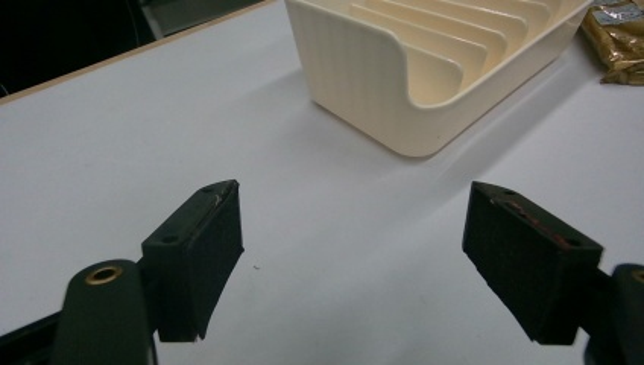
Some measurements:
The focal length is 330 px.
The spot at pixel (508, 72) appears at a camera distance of 0.226 m.
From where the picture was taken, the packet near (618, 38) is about 0.281 m away.
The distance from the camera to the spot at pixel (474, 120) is 0.246 m.
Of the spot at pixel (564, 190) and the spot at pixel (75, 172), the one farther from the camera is the spot at pixel (75, 172).
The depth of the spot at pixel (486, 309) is 0.160 m.
